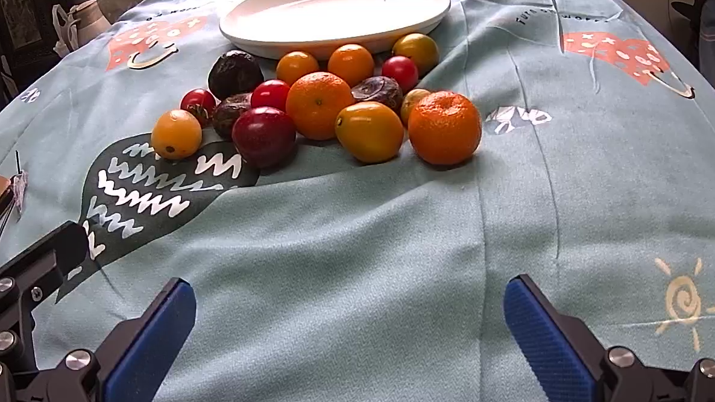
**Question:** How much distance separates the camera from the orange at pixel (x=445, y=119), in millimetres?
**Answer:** 212mm.

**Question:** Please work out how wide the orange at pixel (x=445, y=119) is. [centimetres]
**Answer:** 4.5cm.

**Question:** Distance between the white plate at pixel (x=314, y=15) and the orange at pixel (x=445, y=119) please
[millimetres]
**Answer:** 283mm.

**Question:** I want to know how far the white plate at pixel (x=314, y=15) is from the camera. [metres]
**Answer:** 0.422m.

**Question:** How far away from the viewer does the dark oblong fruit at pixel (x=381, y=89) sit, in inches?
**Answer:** 10.2in.

